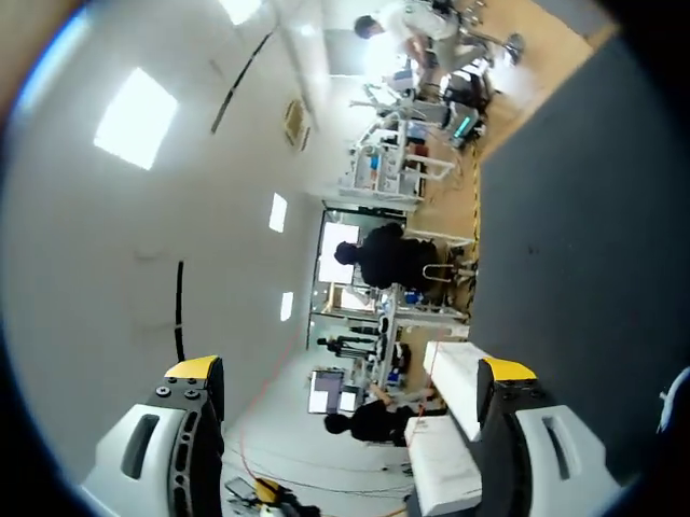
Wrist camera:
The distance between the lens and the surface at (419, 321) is 6.4 ft.
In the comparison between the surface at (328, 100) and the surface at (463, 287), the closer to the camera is the surface at (463, 287).
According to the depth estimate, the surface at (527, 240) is 1.0 ft from the camera.
